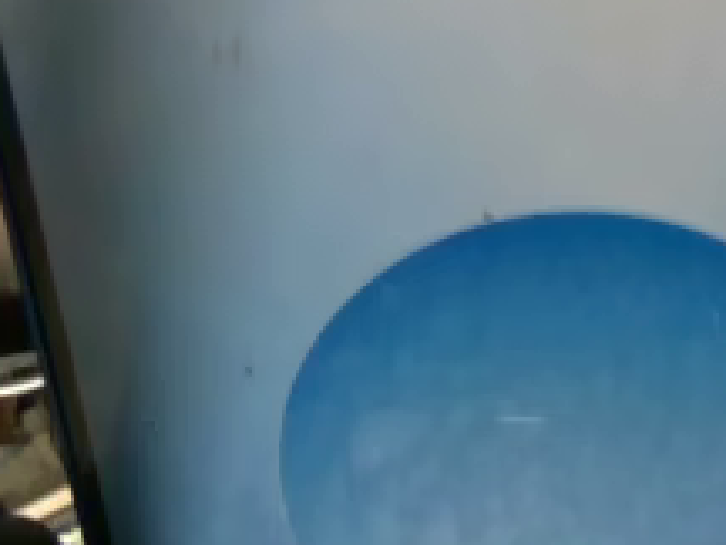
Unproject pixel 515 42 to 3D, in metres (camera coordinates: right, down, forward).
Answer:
(0.009, -0.014, 0.065)

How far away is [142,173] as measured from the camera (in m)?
0.074

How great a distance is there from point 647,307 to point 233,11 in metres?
0.031

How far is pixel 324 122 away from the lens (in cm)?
7.0

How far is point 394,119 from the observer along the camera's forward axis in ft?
0.225

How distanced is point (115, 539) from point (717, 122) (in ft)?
0.177

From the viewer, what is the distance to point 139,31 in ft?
0.232

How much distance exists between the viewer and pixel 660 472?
73 mm

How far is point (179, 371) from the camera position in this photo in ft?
0.260

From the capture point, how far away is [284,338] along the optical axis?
76 mm

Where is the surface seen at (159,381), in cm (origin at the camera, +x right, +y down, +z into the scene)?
(-1.3, 0.8, 8.0)

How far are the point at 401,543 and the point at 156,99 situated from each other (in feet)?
0.114

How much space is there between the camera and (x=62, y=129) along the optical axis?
2.94 inches

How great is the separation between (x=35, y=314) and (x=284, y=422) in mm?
18

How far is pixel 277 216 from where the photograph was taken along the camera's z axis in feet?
0.240

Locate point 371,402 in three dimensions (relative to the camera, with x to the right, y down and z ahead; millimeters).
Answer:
(1, 9, 76)

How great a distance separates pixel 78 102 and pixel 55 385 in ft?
0.068

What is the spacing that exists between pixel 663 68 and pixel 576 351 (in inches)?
0.77
